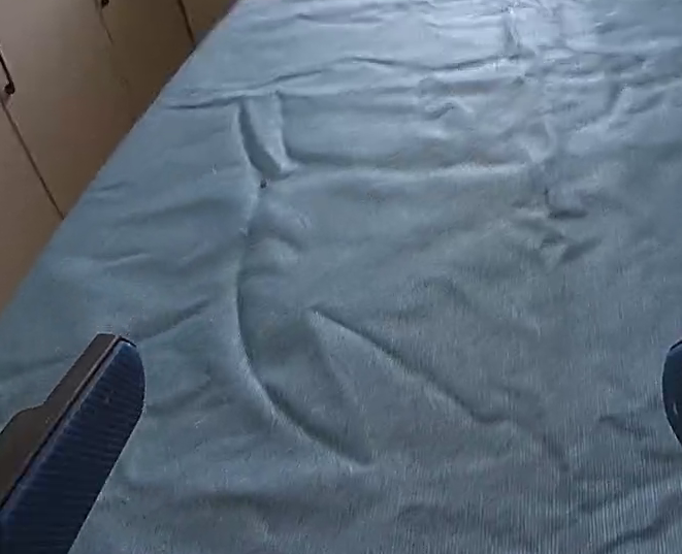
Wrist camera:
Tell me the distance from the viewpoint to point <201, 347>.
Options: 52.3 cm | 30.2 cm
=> 30.2 cm
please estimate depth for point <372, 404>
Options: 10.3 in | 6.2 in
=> 10.3 in
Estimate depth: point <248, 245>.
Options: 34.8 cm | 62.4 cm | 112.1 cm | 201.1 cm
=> 34.8 cm
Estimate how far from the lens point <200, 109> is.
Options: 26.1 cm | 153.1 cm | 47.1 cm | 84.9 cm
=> 47.1 cm
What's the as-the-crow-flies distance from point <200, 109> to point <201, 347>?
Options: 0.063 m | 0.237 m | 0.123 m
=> 0.237 m
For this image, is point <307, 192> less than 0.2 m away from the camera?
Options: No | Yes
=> No
